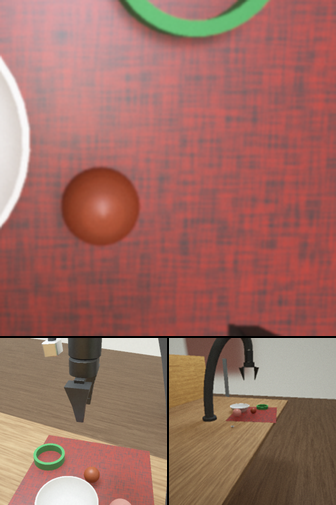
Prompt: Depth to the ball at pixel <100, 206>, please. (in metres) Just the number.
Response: 0.30

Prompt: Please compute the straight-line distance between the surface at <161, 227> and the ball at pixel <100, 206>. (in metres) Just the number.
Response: 0.06

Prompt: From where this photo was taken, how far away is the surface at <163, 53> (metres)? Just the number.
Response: 0.34

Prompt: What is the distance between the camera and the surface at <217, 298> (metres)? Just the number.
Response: 0.37

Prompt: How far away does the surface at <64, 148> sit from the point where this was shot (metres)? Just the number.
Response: 0.34

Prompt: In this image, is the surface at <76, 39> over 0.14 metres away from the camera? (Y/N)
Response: Y.

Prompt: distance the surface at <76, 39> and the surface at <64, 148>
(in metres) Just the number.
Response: 0.06

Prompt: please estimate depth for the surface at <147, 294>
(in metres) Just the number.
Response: 0.36

